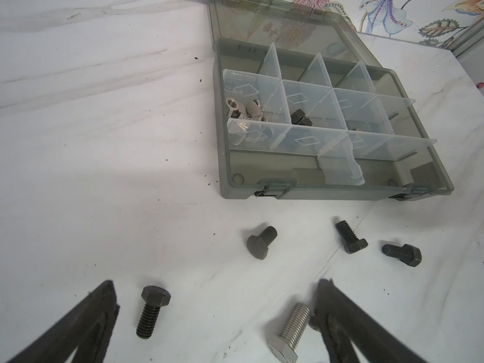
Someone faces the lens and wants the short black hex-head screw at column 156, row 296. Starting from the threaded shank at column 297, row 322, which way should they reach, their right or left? Right.
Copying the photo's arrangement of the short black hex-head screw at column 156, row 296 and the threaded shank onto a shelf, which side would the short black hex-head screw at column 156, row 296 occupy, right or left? Left.
